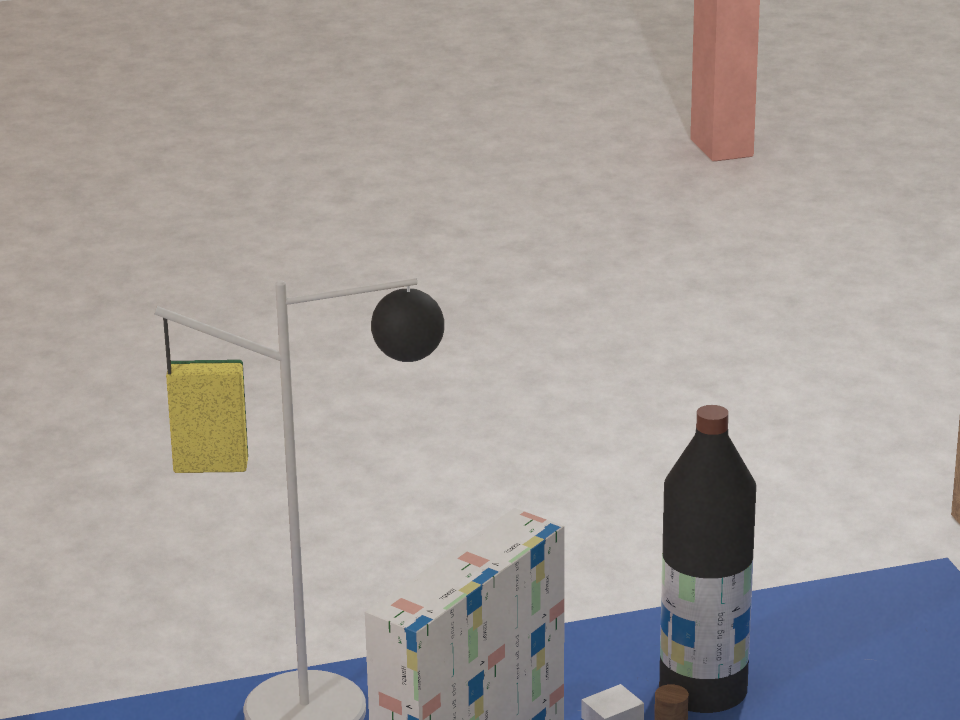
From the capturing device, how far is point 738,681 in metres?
2.346

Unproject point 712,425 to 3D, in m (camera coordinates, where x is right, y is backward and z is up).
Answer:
(0.217, -2.235, -0.061)

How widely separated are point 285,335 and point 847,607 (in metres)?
0.720

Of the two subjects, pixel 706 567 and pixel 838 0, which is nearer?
pixel 706 567

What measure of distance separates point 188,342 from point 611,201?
1.047 meters

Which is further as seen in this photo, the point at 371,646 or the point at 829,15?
the point at 829,15

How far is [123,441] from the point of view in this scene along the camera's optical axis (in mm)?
4140

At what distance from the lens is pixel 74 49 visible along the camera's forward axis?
5.962 meters

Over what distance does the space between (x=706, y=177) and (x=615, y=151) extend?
0.245 metres

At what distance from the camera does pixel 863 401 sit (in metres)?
4.233

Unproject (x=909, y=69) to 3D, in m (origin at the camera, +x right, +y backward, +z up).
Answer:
(1.032, -5.748, 0.698)

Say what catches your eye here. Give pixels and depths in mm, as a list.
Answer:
- block (612, 705): 2324 mm
- sponge (207, 416): 2201 mm

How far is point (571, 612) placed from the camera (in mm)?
3636

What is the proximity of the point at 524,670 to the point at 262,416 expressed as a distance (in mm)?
2130

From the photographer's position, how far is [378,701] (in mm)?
2037

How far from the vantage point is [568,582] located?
12.180 ft

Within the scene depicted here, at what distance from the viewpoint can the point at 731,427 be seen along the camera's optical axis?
4.154 meters

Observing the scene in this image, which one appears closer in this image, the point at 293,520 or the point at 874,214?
the point at 293,520
